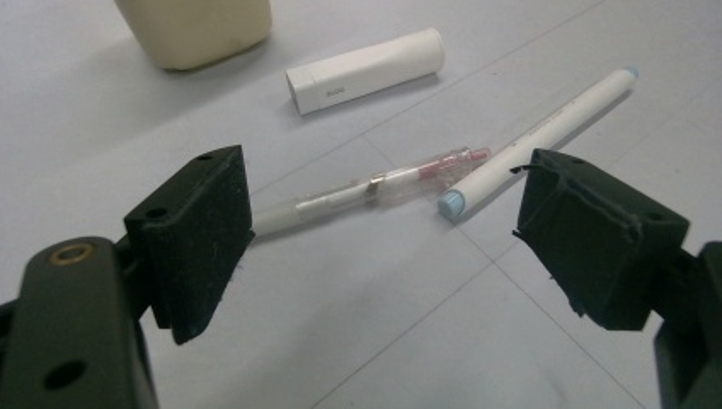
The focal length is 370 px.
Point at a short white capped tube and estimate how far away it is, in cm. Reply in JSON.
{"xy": [366, 70], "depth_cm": 19.8}
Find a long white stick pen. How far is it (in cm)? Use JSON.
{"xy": [537, 135], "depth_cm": 17.9}
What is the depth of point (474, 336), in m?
0.136
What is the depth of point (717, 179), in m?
0.174
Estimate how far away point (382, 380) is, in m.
0.128
